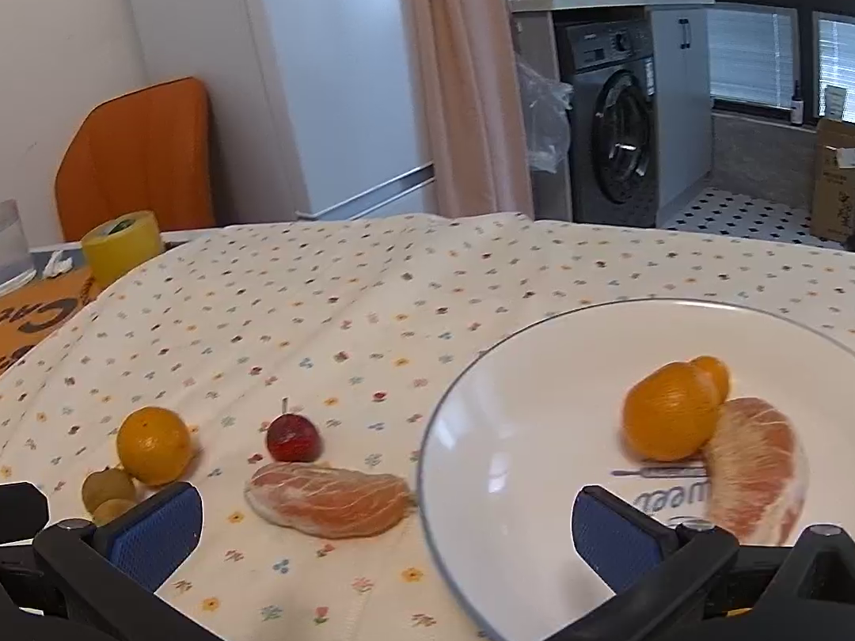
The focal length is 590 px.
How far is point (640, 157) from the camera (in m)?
1.80
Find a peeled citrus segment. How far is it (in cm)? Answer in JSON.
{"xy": [756, 462], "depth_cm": 19.0}
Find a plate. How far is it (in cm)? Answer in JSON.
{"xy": [523, 430], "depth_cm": 24.5}
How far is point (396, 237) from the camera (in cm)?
49.2
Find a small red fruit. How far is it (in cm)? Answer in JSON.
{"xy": [294, 438], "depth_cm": 27.1}
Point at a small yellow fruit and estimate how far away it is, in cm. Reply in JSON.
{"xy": [110, 483], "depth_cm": 25.4}
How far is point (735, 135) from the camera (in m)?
2.17
